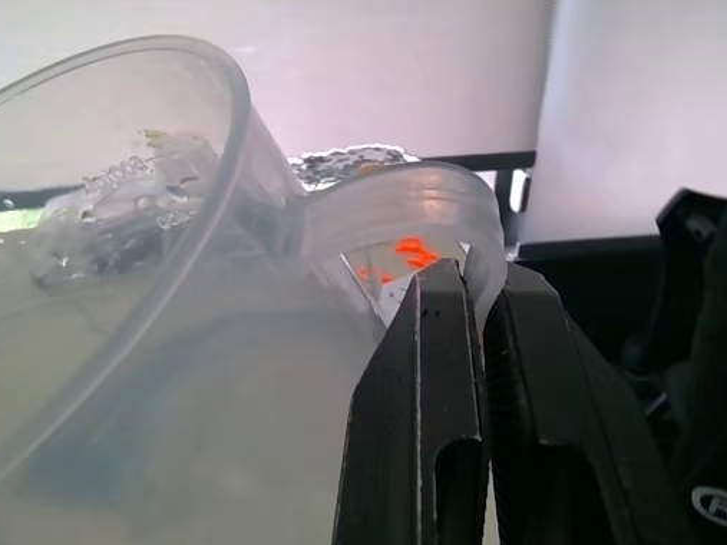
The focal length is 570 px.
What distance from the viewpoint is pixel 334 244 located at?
93 mm

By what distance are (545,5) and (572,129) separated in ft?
0.71

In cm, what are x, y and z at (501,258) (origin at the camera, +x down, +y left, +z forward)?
(-0.2, -2.1, 8.4)

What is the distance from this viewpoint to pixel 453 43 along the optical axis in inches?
33.27

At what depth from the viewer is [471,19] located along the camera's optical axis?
83.2 cm

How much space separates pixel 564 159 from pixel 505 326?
0.99 metres

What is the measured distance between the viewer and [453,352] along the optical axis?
6.9cm

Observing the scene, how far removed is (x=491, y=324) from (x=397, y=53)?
826 mm

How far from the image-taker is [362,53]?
0.82 m

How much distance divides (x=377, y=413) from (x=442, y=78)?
87.1 cm

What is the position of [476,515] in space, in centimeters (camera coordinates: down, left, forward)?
(2.7, -1.3, 6.4)

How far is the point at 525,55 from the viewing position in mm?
874

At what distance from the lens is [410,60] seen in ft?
2.77

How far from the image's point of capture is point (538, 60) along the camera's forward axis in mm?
883

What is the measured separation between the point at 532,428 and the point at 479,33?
887mm

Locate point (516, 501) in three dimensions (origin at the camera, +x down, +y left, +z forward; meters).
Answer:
(0.026, -0.017, 0.064)

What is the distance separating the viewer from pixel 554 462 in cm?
6.0

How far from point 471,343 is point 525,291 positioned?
1.4cm
